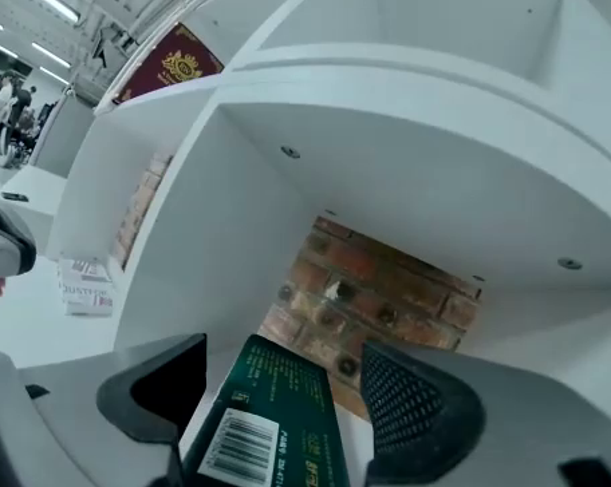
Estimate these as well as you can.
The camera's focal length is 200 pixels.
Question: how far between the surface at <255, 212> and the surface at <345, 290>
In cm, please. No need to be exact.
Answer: The surface at <255, 212> and the surface at <345, 290> sit about 25 cm from each other.

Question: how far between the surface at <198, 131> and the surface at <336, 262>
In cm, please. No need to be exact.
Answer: The surface at <198, 131> and the surface at <336, 262> sit about 32 cm from each other.

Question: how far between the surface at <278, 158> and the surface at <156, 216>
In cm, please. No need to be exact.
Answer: The surface at <278, 158> and the surface at <156, 216> sit about 10 cm from each other.

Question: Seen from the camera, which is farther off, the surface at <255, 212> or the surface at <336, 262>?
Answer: When the surface at <255, 212> and the surface at <336, 262> are compared by camera distance, the farther is the surface at <336, 262>.

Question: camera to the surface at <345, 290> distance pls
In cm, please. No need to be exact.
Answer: The surface at <345, 290> lies at roughly 36 cm from the camera.

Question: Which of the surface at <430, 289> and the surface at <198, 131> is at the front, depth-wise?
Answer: Comparing the surface at <430, 289> and the surface at <198, 131>, the smaller distance from the camera belongs to the surface at <198, 131>.

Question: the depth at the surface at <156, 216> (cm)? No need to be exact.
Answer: The camera sees the surface at <156, 216> at a depth of 10 cm.

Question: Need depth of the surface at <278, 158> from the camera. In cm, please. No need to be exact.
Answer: Looking through the camera, the surface at <278, 158> is about 15 cm away.

